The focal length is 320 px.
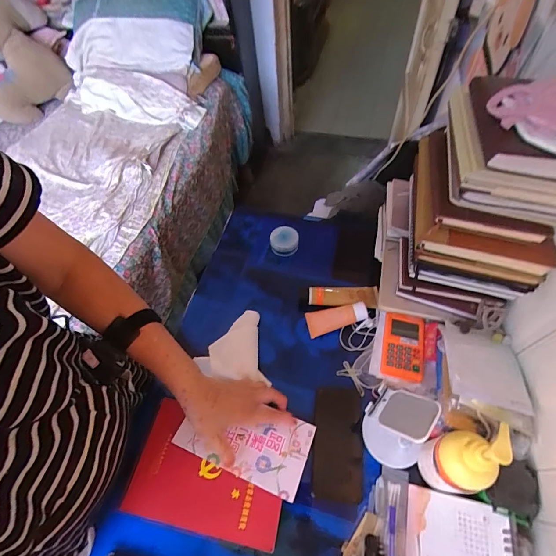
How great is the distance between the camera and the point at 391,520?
0.46m

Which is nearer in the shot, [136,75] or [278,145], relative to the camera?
[136,75]

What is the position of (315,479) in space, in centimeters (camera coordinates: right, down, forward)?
(5.9, 31.8, 51.1)

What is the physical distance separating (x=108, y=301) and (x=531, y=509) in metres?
0.57

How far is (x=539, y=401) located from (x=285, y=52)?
7.424 ft

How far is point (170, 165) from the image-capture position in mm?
1394

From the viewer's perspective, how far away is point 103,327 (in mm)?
431

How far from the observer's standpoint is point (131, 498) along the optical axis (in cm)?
48.2

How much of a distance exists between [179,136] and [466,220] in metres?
1.36

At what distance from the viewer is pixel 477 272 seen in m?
0.48

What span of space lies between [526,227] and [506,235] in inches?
0.98

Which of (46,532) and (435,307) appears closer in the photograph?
(46,532)

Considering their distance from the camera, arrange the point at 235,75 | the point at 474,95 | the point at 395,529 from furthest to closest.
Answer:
the point at 235,75 → the point at 474,95 → the point at 395,529

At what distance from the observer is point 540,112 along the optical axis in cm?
37.5

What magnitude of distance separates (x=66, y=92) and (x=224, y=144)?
2.802 ft

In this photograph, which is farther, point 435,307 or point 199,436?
point 435,307

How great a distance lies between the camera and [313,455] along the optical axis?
1.703 feet

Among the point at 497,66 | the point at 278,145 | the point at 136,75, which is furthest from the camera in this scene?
the point at 278,145

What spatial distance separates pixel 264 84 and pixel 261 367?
6.806 ft

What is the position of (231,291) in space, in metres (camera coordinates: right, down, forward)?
(-0.101, 0.029, 0.707)

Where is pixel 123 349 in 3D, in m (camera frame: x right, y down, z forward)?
(-0.206, 0.094, 0.429)

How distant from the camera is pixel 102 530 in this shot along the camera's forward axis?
0.47m

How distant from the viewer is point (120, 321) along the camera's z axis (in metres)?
0.43
